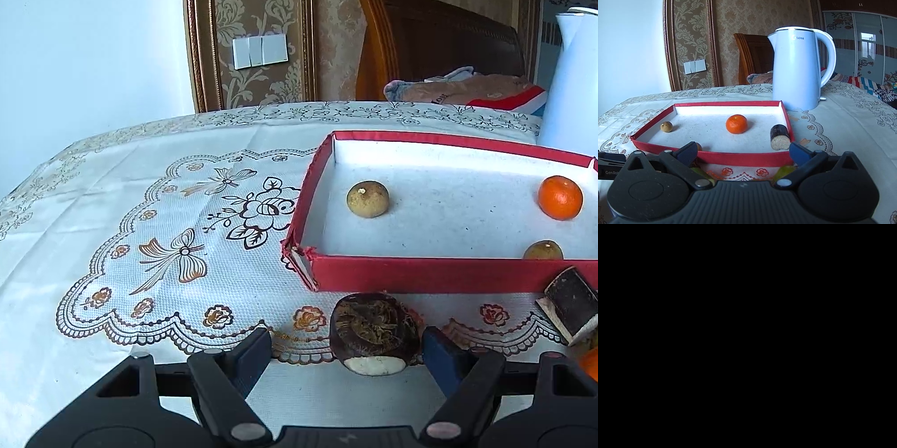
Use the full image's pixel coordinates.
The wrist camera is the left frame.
need width of the tan longan at (367, 198)
[inches] Use a full sentence.
The width of the tan longan at (367, 198) is 1.2 inches.
between the tan longan at (367, 198) and the shallow red box tray at (462, 276) which is further from camera
Use a full sentence.
Looking at the tan longan at (367, 198) and the shallow red box tray at (462, 276), the one further back is the tan longan.
